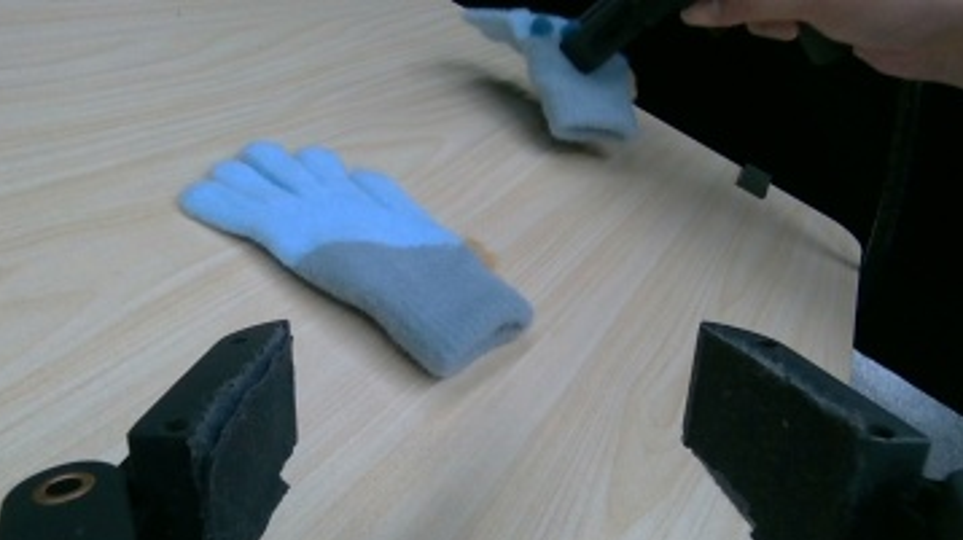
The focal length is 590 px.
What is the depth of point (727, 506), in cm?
19.6
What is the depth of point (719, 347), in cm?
9.2
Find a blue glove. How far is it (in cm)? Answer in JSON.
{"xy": [334, 221], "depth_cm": 22.0}
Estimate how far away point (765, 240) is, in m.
0.355
